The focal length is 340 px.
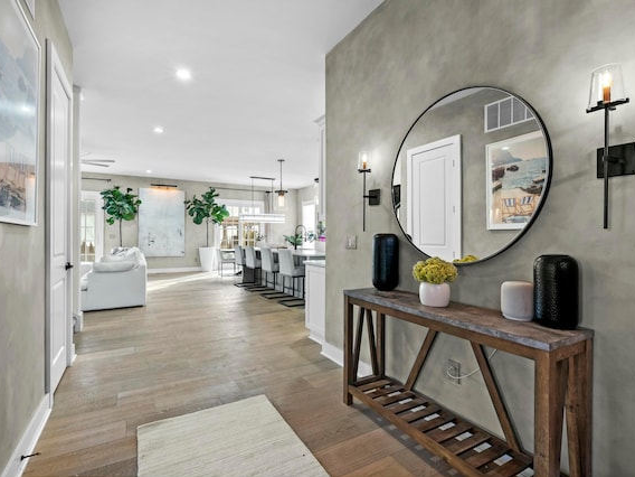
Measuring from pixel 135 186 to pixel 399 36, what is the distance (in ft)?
29.3

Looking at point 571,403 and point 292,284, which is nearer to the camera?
point 571,403

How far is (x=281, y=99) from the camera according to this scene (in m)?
4.15

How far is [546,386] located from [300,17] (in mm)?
2792

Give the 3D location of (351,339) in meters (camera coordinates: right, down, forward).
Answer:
(0.23, 0.70, 2.38)

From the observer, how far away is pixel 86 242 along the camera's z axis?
8.77 metres

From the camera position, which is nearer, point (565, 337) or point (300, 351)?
point (565, 337)

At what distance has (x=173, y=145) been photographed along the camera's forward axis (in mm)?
6197

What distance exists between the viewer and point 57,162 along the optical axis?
2.45m

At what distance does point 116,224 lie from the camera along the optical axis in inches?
359

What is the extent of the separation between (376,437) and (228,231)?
9401mm

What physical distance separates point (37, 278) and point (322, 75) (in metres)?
3.03

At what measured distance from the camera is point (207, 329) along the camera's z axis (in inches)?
159

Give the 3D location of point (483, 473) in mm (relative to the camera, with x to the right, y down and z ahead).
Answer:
(722, 1021, 1518)

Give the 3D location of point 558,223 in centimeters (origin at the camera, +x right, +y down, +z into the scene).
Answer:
(106, -7, 154)

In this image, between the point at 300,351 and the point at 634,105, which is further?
the point at 300,351

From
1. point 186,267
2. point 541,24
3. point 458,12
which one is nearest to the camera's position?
point 541,24

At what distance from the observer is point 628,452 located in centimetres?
134

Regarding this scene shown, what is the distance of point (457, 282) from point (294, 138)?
447 cm

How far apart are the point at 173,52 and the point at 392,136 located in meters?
2.14

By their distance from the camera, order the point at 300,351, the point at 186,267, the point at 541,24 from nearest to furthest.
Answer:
the point at 541,24, the point at 300,351, the point at 186,267

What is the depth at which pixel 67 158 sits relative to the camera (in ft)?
9.42

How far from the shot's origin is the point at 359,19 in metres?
2.73
